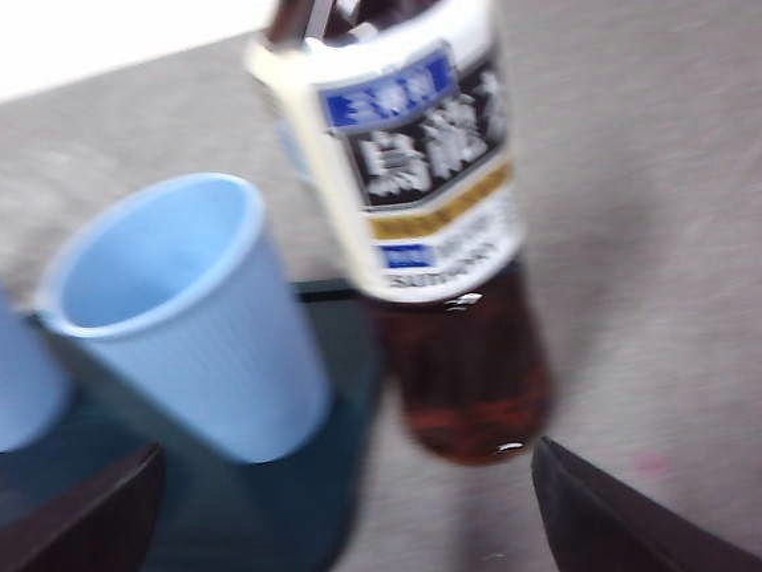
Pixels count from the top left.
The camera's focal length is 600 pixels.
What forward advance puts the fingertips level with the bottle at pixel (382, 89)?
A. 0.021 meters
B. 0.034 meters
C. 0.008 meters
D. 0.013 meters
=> B
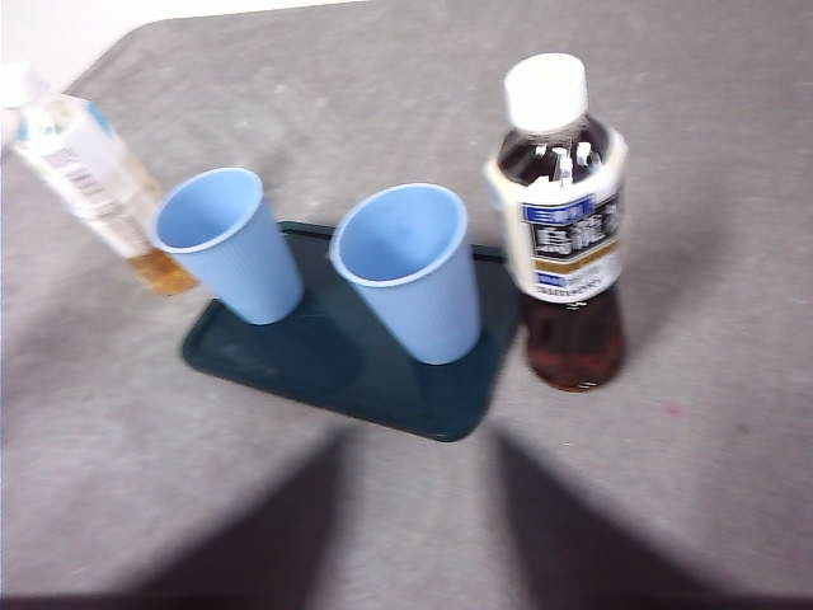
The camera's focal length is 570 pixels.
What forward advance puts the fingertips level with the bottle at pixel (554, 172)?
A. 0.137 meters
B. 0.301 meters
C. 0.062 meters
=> A
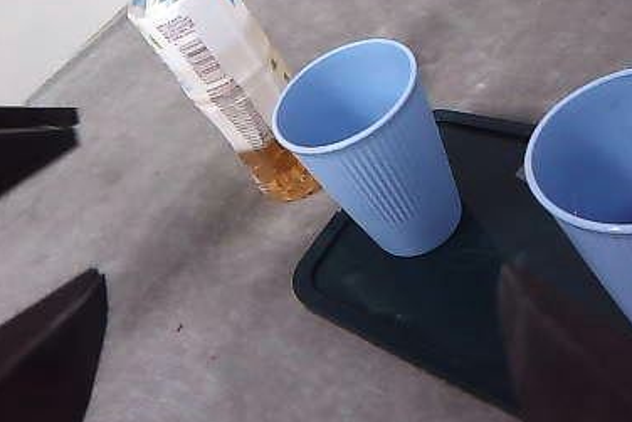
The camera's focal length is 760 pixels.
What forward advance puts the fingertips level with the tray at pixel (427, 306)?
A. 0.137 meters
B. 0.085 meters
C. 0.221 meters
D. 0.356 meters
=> C
